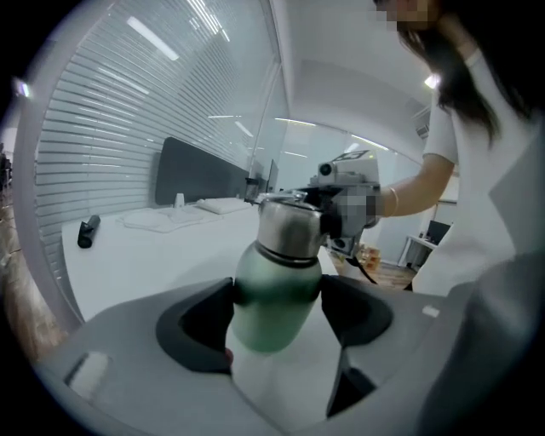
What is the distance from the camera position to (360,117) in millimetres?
1761

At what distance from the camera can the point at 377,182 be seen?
5.09 inches

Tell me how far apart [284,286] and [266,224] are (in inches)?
1.77

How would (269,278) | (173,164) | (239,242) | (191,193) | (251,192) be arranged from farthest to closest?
(251,192) → (191,193) → (173,164) → (239,242) → (269,278)

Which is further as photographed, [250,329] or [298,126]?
[298,126]

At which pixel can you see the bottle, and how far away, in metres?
(277, 281), 0.081 metres

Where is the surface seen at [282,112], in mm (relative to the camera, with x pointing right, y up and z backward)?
(116, 1502, -1540)

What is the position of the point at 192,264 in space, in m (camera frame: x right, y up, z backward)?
(-0.134, -0.077, -0.182)

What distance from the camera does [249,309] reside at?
0.09m

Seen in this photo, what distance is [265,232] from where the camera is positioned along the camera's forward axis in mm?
90

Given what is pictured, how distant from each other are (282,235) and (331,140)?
2572mm

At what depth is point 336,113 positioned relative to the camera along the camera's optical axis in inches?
72.22

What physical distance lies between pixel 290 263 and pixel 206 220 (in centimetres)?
39.2

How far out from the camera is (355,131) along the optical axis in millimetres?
1859

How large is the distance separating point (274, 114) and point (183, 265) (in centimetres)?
170.8

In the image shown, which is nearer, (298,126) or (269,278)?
(269,278)

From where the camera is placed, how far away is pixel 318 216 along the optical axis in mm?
71

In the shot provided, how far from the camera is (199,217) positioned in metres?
0.40
